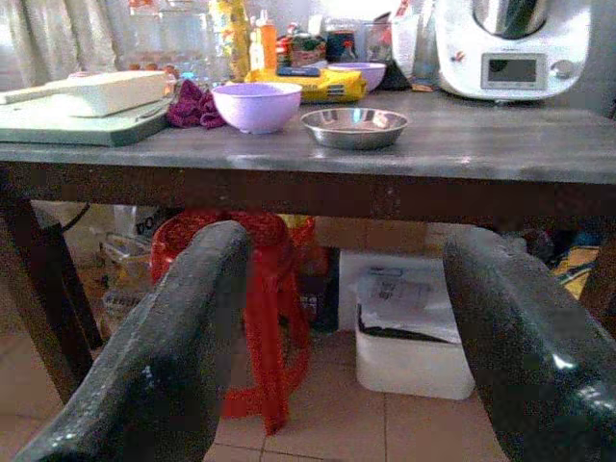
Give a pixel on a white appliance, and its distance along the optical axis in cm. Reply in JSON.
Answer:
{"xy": [509, 47], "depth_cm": 78.6}

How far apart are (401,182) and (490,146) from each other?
14.7 centimetres

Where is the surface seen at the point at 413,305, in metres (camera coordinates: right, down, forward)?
(0.252, 0.190, 0.931)

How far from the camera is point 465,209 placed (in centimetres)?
51.3

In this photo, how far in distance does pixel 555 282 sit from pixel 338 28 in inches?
41.67

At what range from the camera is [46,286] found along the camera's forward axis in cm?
76.2

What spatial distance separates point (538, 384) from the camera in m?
0.062

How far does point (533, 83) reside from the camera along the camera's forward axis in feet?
2.494

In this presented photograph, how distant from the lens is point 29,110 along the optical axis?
68.6 cm

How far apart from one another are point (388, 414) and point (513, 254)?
101.1cm

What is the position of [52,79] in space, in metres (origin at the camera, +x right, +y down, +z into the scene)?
(-0.772, -0.443, 1.173)

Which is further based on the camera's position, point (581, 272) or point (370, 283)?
point (370, 283)

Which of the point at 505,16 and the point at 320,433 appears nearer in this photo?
the point at 505,16

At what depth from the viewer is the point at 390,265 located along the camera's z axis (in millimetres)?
1066

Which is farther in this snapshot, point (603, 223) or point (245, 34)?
point (245, 34)

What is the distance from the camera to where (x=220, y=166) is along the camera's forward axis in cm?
51.7

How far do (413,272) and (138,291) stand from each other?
30.05 inches

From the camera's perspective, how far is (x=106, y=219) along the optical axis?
1.147 m
